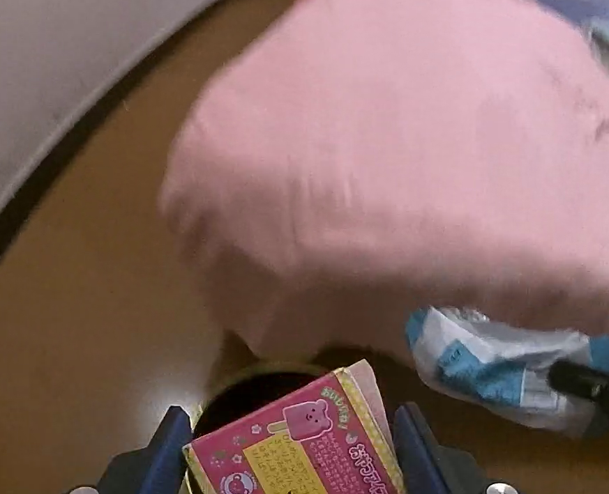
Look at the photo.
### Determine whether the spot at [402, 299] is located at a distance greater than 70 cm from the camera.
no

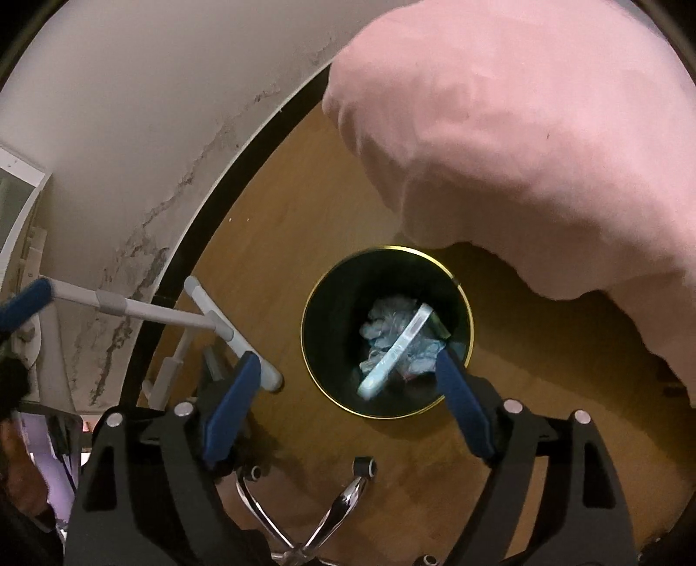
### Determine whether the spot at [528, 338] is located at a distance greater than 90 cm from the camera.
no

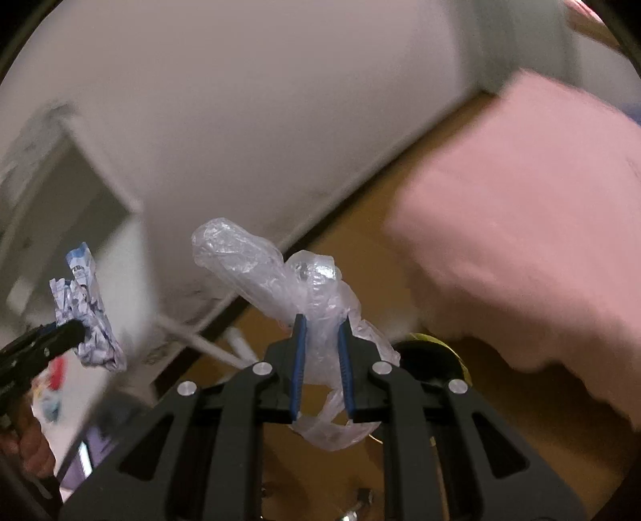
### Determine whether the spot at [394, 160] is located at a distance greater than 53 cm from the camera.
yes

